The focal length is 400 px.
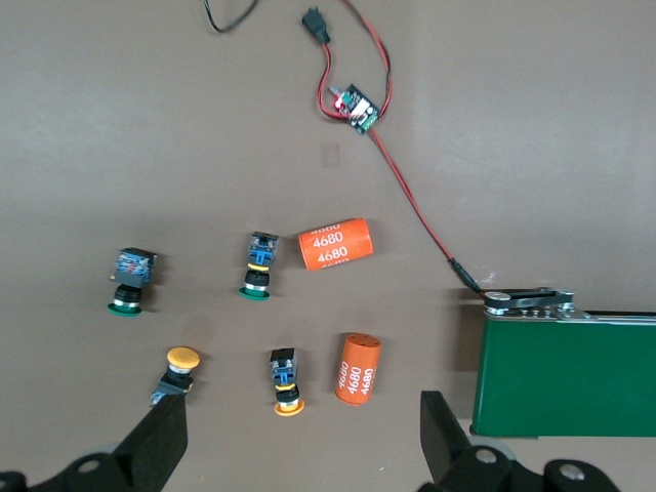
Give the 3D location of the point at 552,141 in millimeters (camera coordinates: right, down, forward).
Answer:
(275, -134, 488)

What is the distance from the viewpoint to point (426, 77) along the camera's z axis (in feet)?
1.528

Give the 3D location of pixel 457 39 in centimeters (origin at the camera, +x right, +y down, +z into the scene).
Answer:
(14.7, -24.6, 46.0)

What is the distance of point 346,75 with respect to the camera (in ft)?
1.512

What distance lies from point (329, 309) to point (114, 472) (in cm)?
42.0

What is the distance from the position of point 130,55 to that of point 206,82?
3.45 inches

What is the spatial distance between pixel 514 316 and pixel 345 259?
20.7cm

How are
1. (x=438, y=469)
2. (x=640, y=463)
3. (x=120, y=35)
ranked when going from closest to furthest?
(x=438, y=469), (x=120, y=35), (x=640, y=463)

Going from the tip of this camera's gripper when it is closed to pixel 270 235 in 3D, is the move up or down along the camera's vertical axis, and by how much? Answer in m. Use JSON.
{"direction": "up", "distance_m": 0.081}

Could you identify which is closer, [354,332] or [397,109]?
[397,109]

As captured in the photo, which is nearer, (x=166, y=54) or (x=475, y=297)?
(x=166, y=54)

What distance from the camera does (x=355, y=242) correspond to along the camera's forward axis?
0.459m

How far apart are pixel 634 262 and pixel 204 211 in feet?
1.849

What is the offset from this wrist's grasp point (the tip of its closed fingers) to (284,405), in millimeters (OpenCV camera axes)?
(-49, 134, 339)

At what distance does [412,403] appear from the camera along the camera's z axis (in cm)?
54.7

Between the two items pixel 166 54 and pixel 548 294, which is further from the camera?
pixel 548 294

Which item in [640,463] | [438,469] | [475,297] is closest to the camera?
[438,469]

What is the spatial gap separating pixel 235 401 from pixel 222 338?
9.0cm

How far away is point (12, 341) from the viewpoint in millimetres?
497

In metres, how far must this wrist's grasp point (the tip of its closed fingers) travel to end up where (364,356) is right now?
0.332

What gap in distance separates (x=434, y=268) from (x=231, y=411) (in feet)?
1.089

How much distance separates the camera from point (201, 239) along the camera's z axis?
0.489m

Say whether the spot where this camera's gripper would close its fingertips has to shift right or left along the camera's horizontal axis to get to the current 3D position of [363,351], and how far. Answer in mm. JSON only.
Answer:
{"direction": "right", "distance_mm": 49}

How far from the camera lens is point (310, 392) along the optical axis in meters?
0.537

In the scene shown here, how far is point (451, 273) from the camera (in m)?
0.514

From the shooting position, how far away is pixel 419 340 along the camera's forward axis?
530mm

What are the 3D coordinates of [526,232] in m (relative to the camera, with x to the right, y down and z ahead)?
(0.251, -0.024, 0.508)
